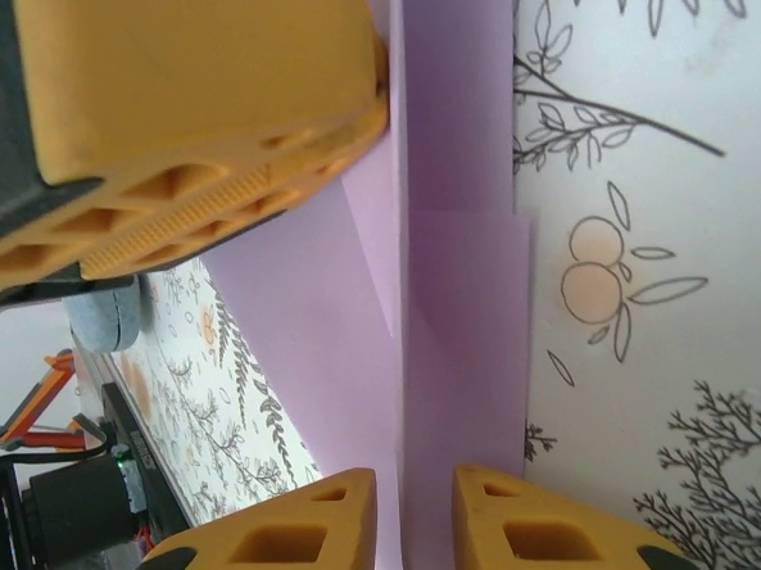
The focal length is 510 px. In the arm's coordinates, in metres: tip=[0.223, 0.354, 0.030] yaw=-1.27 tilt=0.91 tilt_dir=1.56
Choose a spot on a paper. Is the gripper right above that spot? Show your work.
Paper: pixel (462, 321)
Where the gripper would land: (447, 476)
Offset right in the picture: about 0.001 m
Offset up in the picture: about 0.031 m
Picture right, in the arm's axes = (cos(yaw), sin(yaw)) = (cos(-1.27), sin(-1.27)) = (0.296, -0.955)
Picture up, in the arm's axes = (-sin(yaw), cos(yaw)) = (0.955, 0.296)
Move = offset right * picture right + offset up * picture up = 0.001 * (0.296, -0.955) + 0.031 * (0.955, 0.296) = (0.030, 0.008) m
Goal = tip + move = (0.223, 0.354) + (0.030, 0.008) = (0.253, 0.362) m
Distance to move = sqrt(0.030^2 + 0.008^2) = 0.031 m
Lined up (within 0.02 m)? 0.031 >= 0.02, so no
